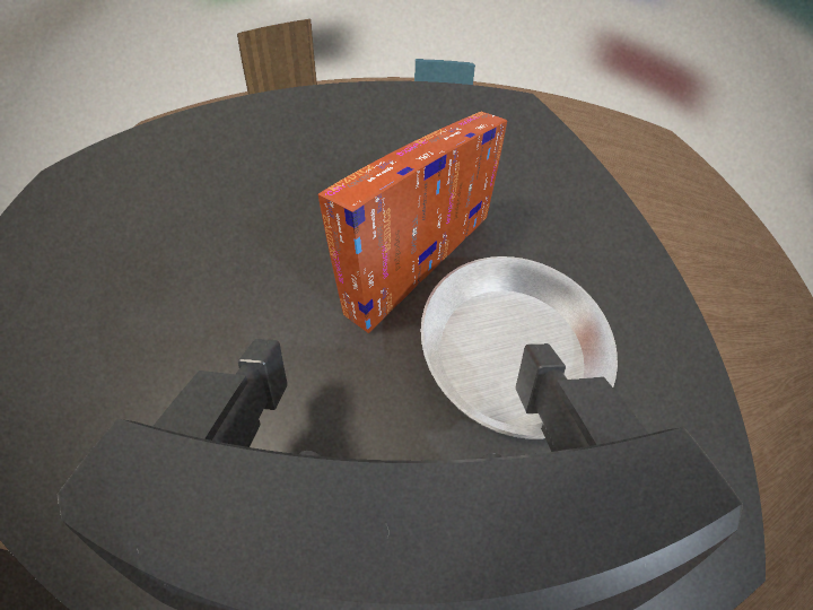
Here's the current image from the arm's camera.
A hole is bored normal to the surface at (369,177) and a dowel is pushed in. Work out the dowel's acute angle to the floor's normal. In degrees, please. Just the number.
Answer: 0
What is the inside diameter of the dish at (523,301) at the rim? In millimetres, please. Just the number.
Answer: 97
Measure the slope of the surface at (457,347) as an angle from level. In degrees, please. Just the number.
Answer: 0
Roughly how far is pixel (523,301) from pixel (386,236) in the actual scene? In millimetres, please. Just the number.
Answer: 91
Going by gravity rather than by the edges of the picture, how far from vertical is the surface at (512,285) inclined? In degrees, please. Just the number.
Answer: 38
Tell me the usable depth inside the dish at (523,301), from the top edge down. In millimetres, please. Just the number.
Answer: 17
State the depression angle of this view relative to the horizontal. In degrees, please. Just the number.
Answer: 53
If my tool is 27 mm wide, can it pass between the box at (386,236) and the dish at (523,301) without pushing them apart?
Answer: no
